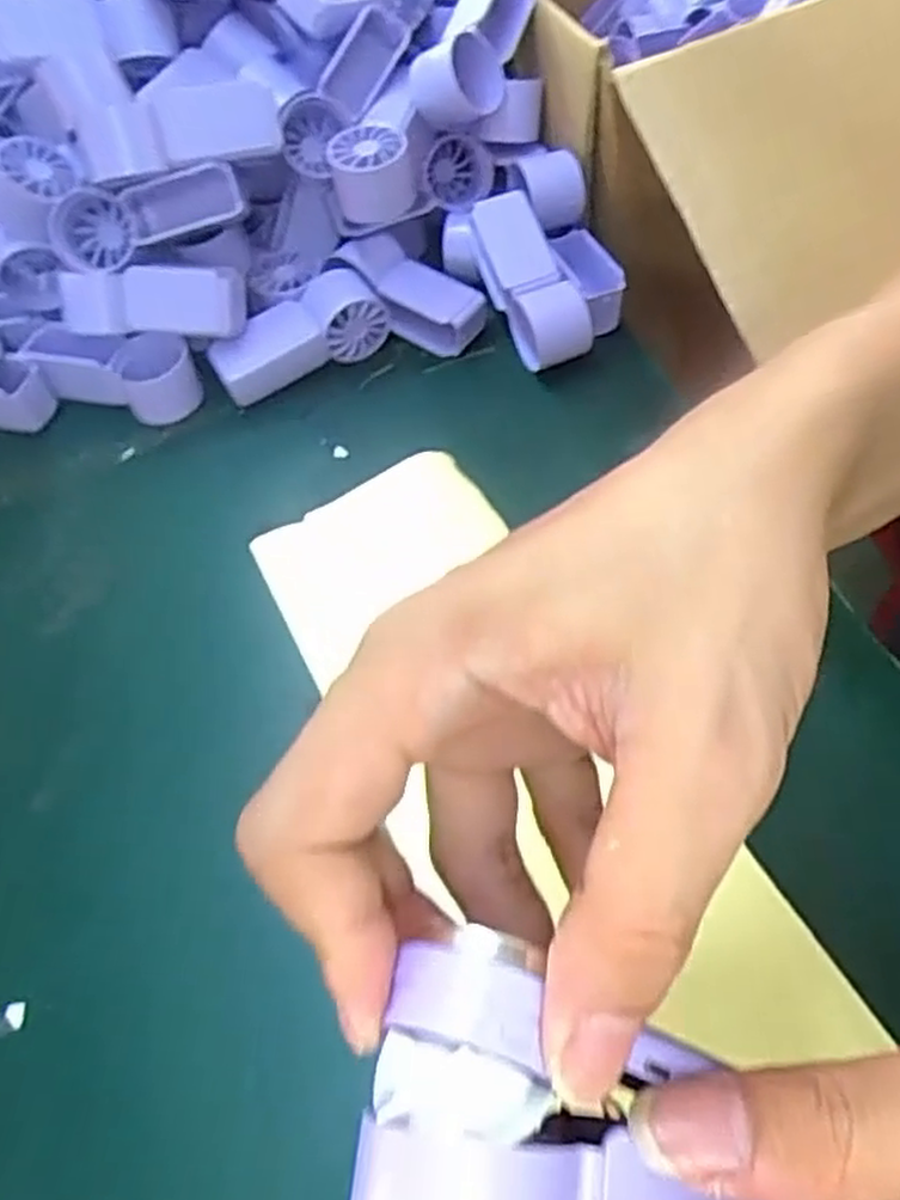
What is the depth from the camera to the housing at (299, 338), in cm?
46.8
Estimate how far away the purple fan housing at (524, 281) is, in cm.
46.5
